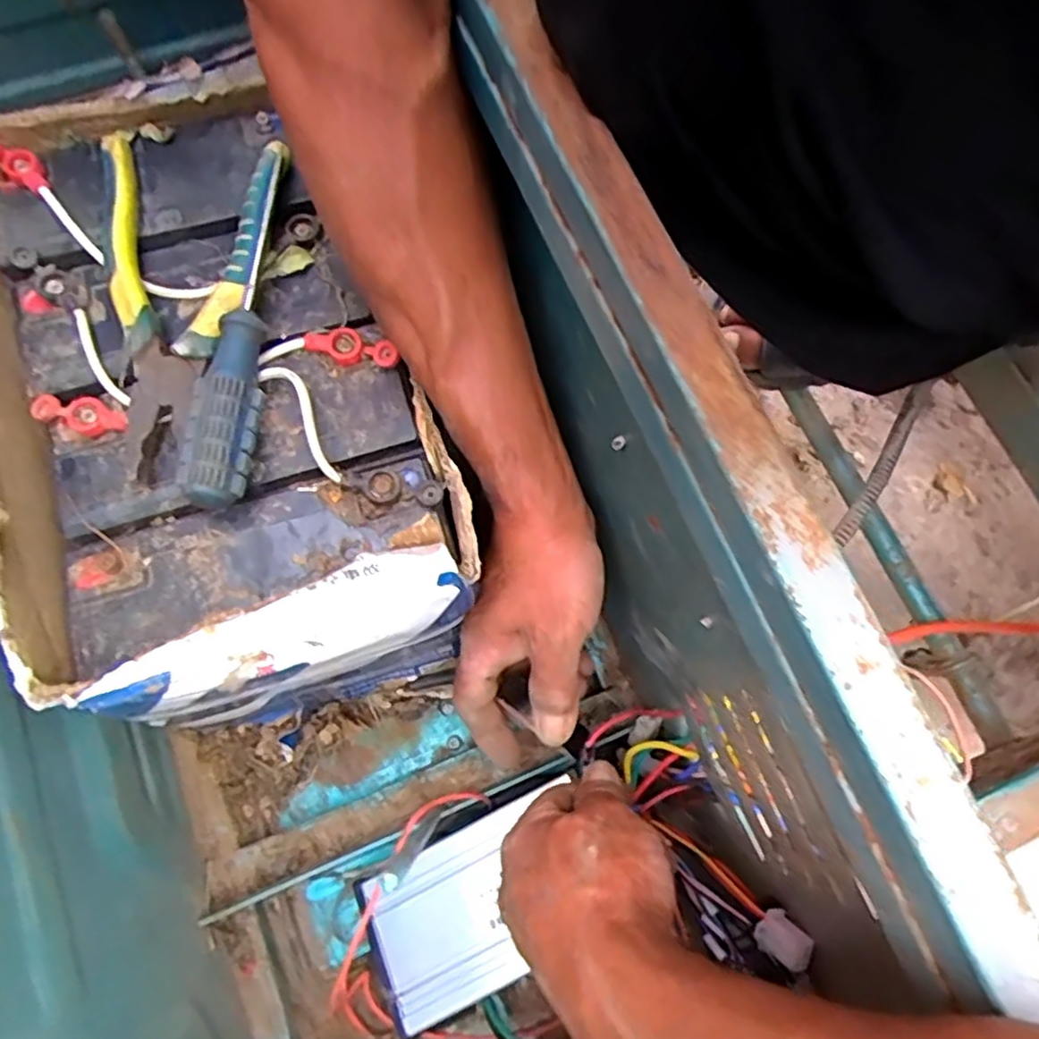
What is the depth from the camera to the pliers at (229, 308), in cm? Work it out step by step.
Opposite edges: (265, 146), (225, 507)
Real size across the line of sight ≈ 18.1 cm
Size in the image = sqrt((265 - 225)^2 + (507 - 146)^2) = 363 px
Focal length ≈ 690 px
Distance from the camera = focal length * real size / size in the image = 690 * 18.1 / 363 = 34.4 cm
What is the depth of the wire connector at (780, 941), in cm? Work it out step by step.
Opposite edges: (761, 919), (808, 967)
Real size across the line of sight ≈ 3.1 cm
Size in the image = sqrt((808 - 761)^2 + (967 - 919)^2) = 67 px
Distance from the camera = focal length * real size / size in the image = 690 * 3.1 / 67 = 31.9 cm
